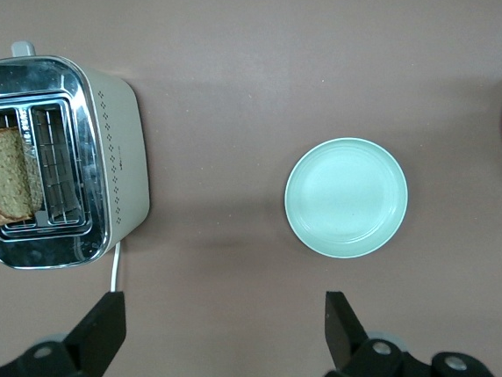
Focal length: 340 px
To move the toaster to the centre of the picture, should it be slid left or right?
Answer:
right
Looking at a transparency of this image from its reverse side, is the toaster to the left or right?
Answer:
right
